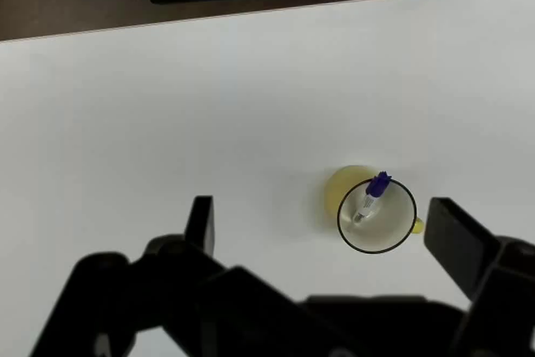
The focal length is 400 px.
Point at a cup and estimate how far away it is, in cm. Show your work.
Position in the image: (374, 234)
Edge pixels: (347, 166), (395, 247)
Span in the image = √((395 - 347)² + (247 - 166)²) = 94 px
Real span ≈ 11.8 cm
Distance = focal length × real span / span in the image = 400 × 11.8 / 94 = 50.2 cm
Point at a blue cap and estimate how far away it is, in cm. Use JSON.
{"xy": [379, 182], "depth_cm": 44.2}
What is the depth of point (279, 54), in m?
0.504
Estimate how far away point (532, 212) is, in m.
0.578
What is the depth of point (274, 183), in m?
0.547
